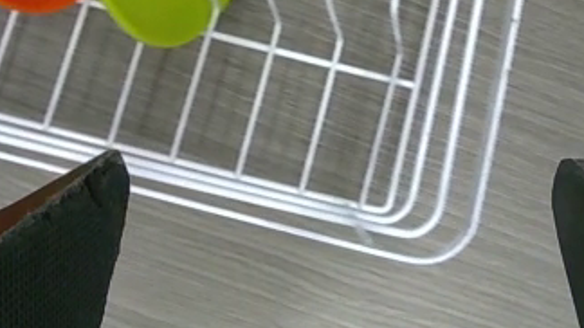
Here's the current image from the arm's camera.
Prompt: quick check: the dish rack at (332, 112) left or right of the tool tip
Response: Should be left.

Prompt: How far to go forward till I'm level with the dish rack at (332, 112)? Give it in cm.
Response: About 13.8 centimetres, forward only.

